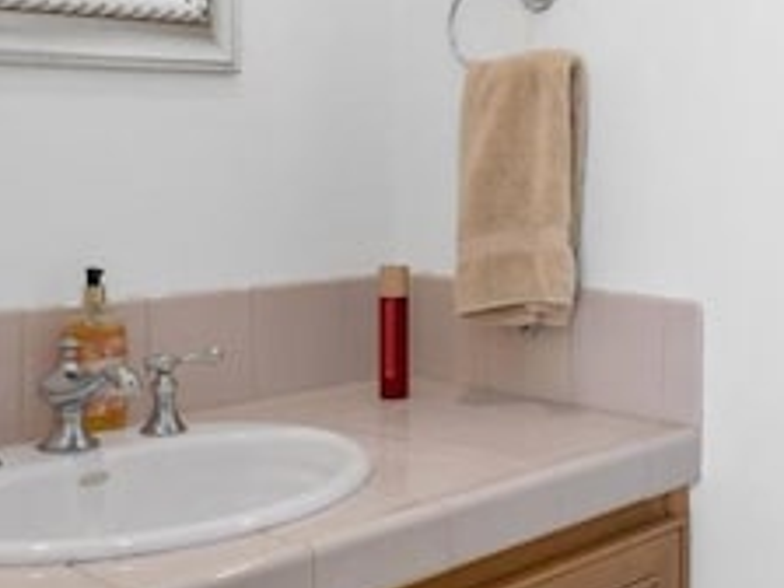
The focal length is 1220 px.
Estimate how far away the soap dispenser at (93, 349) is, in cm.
144.9
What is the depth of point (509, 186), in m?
1.605
